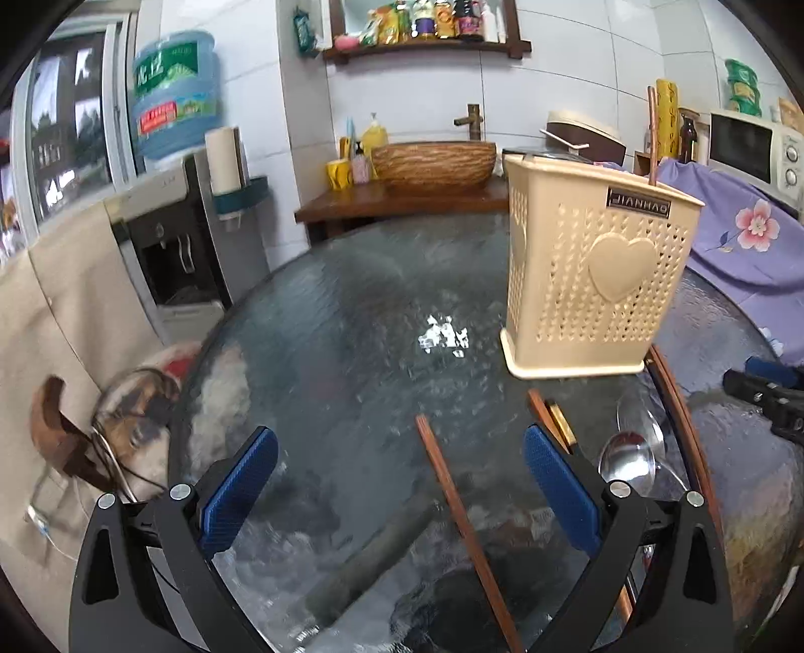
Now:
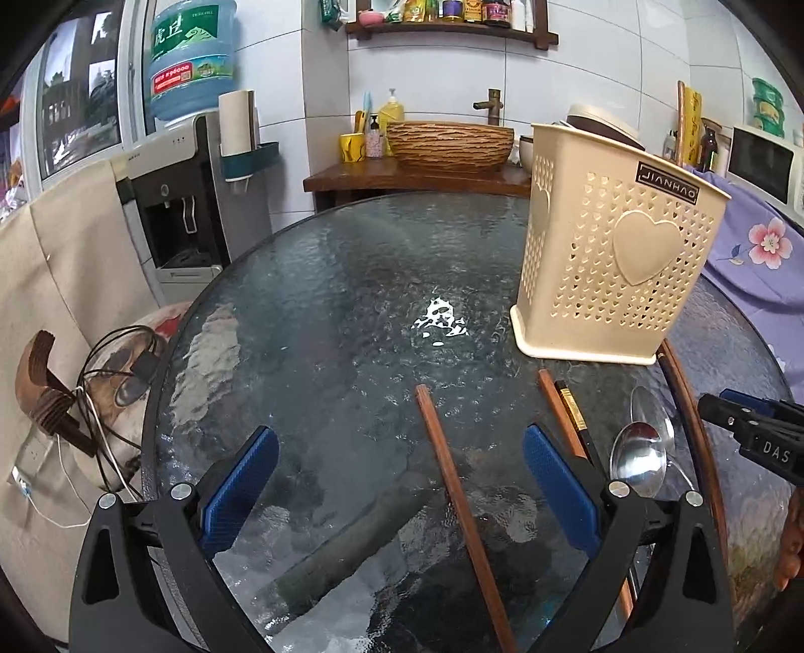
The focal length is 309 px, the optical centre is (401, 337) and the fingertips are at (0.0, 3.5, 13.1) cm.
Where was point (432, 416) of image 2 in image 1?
[432, 443]
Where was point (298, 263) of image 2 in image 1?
[297, 302]
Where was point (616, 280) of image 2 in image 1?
[596, 299]
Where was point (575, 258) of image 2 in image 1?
[554, 285]
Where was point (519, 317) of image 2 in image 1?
[509, 341]
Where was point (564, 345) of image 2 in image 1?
[551, 364]
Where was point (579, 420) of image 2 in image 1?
[568, 434]
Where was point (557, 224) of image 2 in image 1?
[534, 258]
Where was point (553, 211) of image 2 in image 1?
[529, 246]
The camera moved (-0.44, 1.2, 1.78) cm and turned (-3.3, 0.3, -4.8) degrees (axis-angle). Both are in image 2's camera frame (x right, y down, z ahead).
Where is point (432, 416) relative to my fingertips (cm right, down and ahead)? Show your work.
In image 1: (432, 443)
Lens distortion: small
With the camera's turn undone = (432, 443) rotated by (3.3, -0.3, 4.8) degrees = (422, 426)
Parallax in x = 422 - 432 = -10 px
Pixels from centre = 422 - 401 = 21 px
Depth = (focal length × move right - pixels from centre × move ahead) / parallax = (309 × (-0.44) - 21 × 1.78) / (-10) = (-135.96 - 37.38) / (-10) = -173.34 / (-10) = 17.3 cm
Right of the camera = (x - centre x) × depth / focal length = (432 - 401) × 17.3 / 309 = 1.7 cm
Down from the camera = (y - centre y) × depth / focal length = (416 - 337) × 17.3 / 309 = 4.4 cm
From the fingertips = (right, down, depth) - fingertips = (1.7, 4.4, 17.3) - (0.0, 3.5, 13.1) = (1.7, 0.9, 4.2) cm
Between the fingers? no
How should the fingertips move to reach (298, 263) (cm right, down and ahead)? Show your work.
In image 1: (297, 302)
Lens distortion: too large to triangulate
Depth by eye ≈ 33.5 cm
Right of the camera ≈ -11.9 cm
Down from the camera ≈ -8.6 cm
From the fingertips = (right, down, depth) - fingertips = (-11.9, -8.6, 33.5) - (0.0, 3.5, 13.1) = (-11.9, -12.1, 20.4) cm
Between the fingers? no
